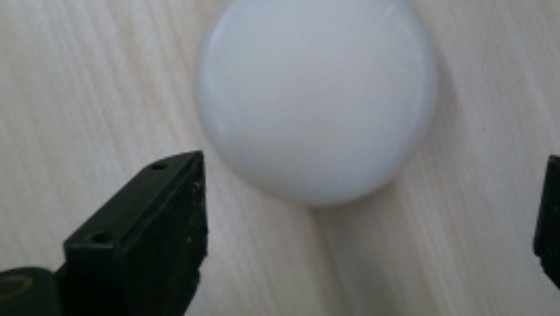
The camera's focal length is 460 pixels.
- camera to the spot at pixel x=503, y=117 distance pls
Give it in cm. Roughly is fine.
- The spot at pixel x=503, y=117 sits about 15 centimeters away.
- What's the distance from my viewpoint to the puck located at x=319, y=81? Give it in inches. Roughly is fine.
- Estimated at 5 inches.
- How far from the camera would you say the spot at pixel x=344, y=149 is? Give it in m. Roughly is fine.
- Around 0.12 meters.
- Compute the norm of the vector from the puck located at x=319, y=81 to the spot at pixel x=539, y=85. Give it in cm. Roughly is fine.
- 8 centimeters or so.
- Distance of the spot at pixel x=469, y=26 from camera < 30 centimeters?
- Yep
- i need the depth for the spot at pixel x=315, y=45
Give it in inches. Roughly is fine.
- Estimated at 5 inches.
